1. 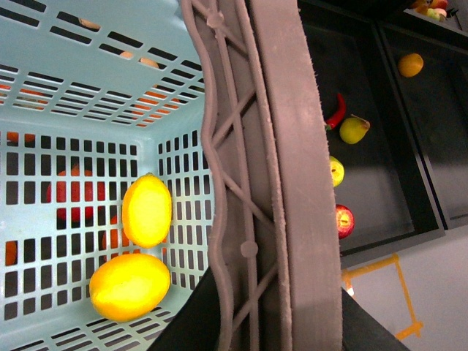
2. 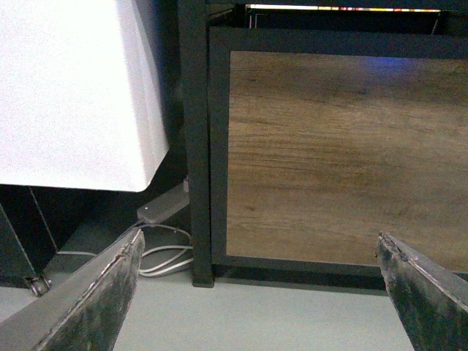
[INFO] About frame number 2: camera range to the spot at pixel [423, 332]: 79 millimetres.
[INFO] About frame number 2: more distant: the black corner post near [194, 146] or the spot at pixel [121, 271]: The black corner post near [194, 146].
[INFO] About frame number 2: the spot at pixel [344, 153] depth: 456 millimetres.
